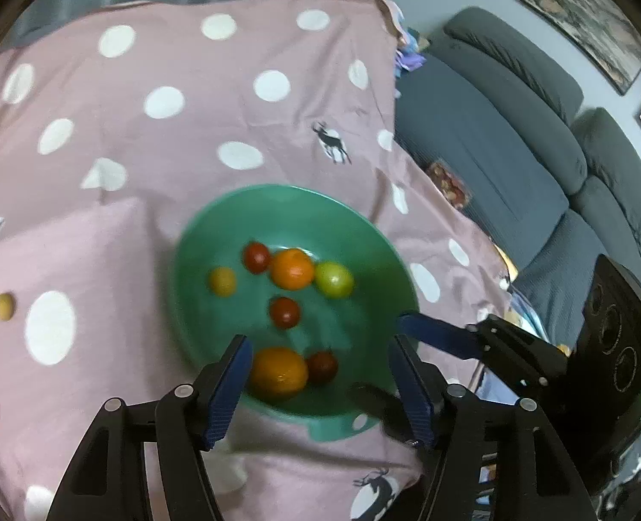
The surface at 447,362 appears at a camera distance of 0.32 m.
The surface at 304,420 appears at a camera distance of 0.13 m.
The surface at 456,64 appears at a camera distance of 0.60 m.
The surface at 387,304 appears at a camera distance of 0.26 m.
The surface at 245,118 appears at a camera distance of 0.40 m.
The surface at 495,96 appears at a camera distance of 0.57 m.
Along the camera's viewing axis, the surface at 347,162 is 0.48 m out.
